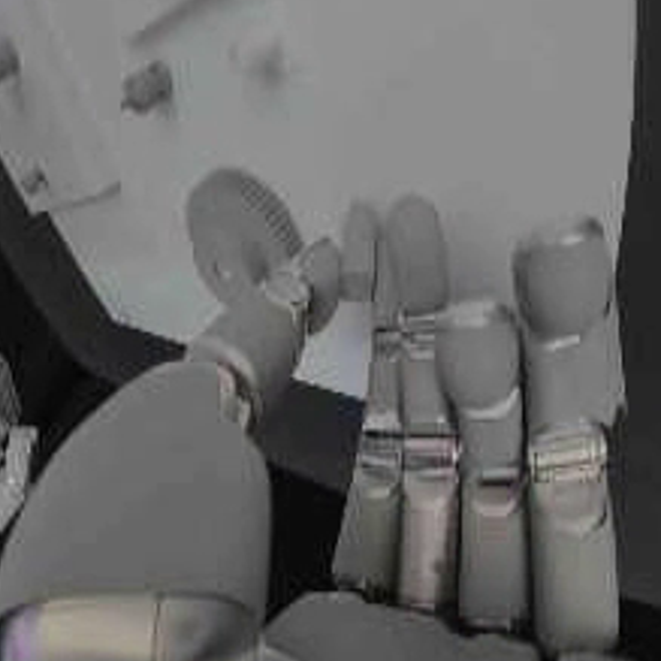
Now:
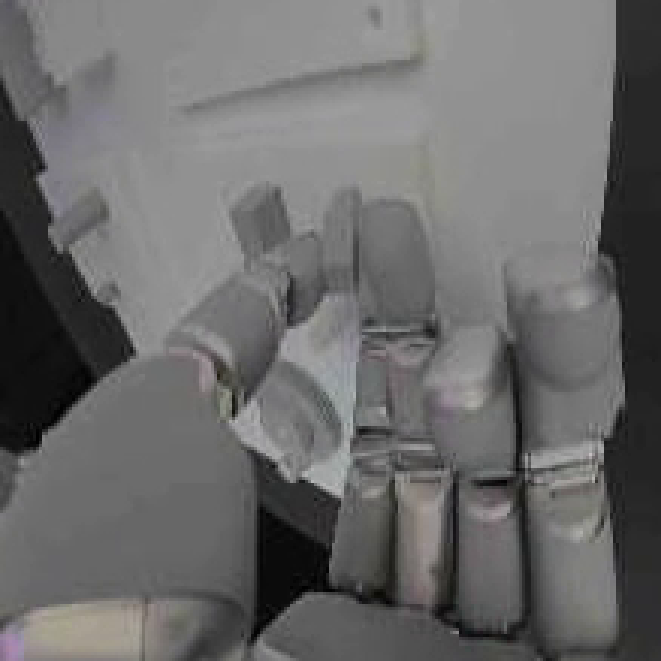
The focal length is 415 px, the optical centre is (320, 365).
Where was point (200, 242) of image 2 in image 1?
[104, 26]
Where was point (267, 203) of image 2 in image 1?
out of view
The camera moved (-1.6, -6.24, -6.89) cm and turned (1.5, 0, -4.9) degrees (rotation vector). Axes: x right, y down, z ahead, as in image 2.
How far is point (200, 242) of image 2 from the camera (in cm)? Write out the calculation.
In image 1: (104, 26)
Lens distortion: too large to triangulate
Depth by eye: about 20.3 cm
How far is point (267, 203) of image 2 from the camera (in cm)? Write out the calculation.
In image 1: out of view, so can't triangulate
Depth by eye: about 14.3 cm
